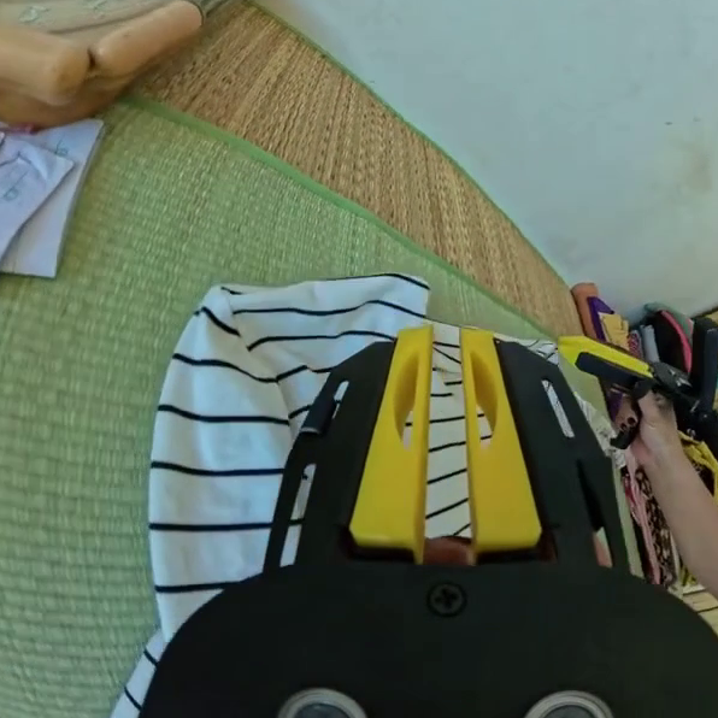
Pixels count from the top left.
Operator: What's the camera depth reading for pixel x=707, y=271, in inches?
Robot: 40.1 inches
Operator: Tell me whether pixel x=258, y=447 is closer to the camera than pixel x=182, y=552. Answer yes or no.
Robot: no
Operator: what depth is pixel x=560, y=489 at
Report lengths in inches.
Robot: 2.5 inches
